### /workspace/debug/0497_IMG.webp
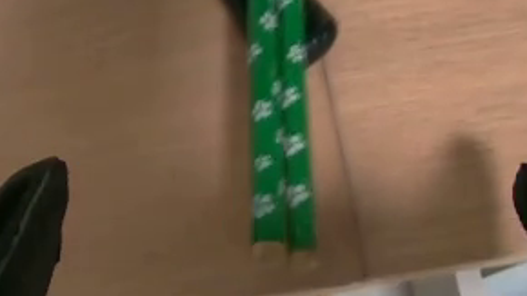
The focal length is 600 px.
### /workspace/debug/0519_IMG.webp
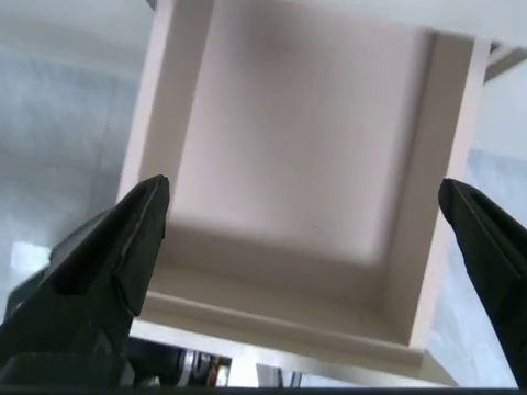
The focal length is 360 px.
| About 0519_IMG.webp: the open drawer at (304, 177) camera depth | 51.6 centimeters |
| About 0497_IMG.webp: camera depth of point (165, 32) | 19.4 centimeters |
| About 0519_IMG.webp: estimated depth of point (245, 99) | 52.0 centimeters |
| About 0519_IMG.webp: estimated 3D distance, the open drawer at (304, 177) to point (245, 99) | 14.2 centimeters |
